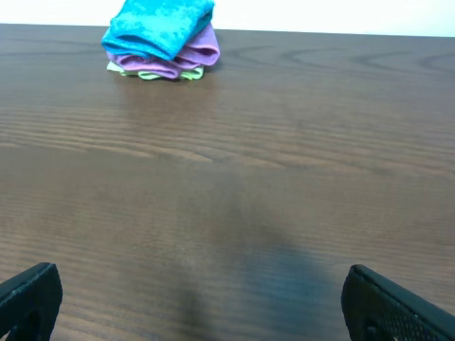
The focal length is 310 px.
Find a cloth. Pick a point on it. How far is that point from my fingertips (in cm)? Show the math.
Where the fingertips would meet: at (196, 279), depth ~ 9.5 cm
Cloth: at (155, 25), depth ~ 38.9 cm
Ahead = object depth - fingertip depth = 38.9 - 9.5 = 29.4 cm
Right of the fingertips ~ -5.4 cm
Down from the fingertips ~ -21.9 cm
Distance = sqrt(ahead**2 + right**2 + down**2) = sqrt(29.4**2 + (-5.4)**2 + (-21.9)**2) = 37.1 cm
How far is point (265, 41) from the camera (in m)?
0.523
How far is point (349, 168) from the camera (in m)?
0.310
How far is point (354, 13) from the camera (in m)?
0.536
